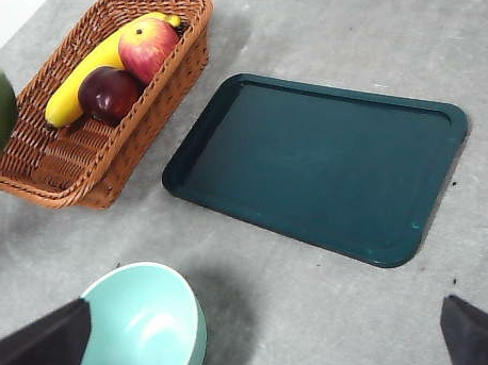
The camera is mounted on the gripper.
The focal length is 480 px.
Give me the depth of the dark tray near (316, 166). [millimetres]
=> about 446 mm
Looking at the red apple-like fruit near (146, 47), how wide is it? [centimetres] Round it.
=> about 7 cm
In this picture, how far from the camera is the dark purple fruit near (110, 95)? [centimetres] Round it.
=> about 51 cm
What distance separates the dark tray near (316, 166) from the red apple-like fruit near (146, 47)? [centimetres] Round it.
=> about 23 cm
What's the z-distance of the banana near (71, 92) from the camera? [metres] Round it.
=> about 0.55 m
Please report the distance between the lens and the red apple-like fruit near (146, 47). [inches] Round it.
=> about 20 in
